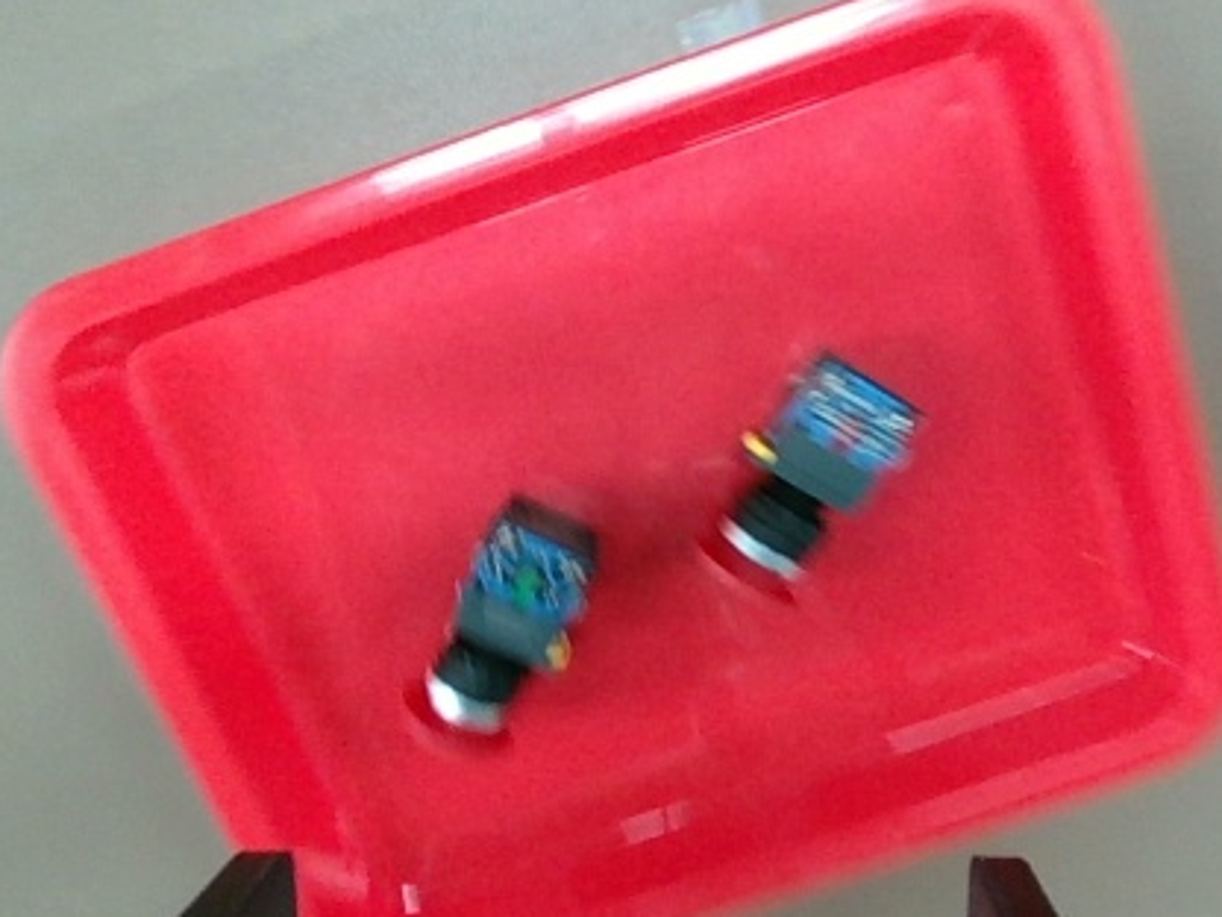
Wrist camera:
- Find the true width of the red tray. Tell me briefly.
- The width across the red tray works out to 0.329 meters.
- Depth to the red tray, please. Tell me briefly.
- Looking through the camera, the red tray is about 0.361 meters away.
